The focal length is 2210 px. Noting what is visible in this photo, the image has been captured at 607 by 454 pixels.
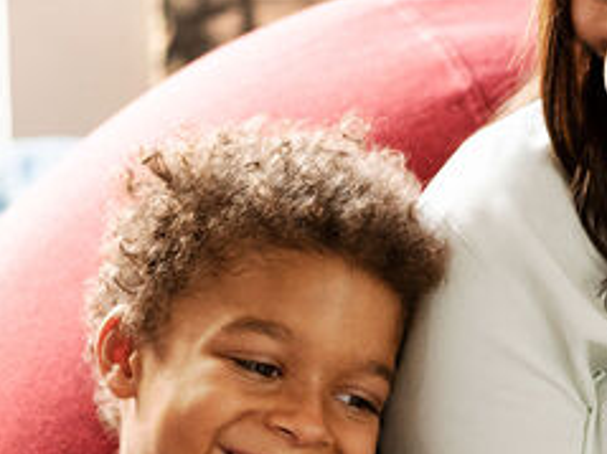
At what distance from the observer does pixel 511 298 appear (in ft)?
3.57

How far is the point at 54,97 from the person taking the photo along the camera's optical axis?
9.29 ft

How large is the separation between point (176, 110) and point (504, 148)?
0.34 meters

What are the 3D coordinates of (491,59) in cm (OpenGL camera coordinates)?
(12, 10, -138)

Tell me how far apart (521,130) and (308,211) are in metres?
0.14

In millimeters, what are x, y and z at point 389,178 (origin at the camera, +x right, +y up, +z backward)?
(44, 24, -1122)

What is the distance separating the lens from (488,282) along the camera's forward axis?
42.8 inches

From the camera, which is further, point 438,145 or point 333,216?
point 438,145

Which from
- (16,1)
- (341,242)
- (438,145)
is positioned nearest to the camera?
(341,242)

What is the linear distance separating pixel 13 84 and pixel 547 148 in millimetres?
1758

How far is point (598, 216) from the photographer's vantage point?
1.12 m

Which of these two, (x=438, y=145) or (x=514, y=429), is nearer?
(x=514, y=429)

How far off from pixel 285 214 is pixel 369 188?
5 centimetres

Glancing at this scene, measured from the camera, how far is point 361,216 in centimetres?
107

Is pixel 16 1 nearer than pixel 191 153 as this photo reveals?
No

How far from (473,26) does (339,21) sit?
0.35 feet

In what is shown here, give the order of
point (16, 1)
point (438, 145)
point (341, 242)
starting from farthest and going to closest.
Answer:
1. point (16, 1)
2. point (438, 145)
3. point (341, 242)

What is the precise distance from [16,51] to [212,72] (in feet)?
4.49

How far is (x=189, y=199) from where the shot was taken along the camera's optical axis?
110cm

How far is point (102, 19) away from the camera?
2819 millimetres

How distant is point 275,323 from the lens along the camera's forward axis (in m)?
1.06

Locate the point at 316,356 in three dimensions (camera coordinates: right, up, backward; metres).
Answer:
(0.01, -0.06, -1.06)

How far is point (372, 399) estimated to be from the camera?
1.09 meters
